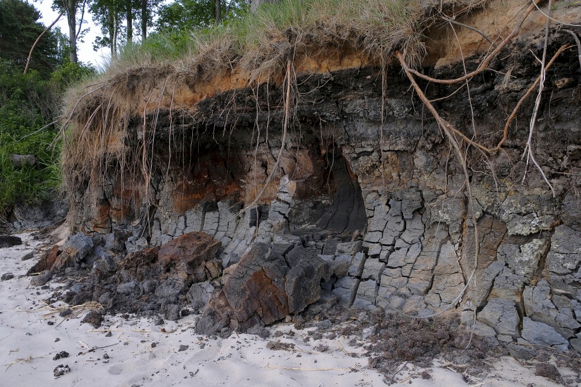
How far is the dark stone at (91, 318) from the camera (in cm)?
313.7
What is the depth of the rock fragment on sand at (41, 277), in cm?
416.8
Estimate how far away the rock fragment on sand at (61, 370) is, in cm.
240.0
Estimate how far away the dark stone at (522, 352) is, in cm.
227.9
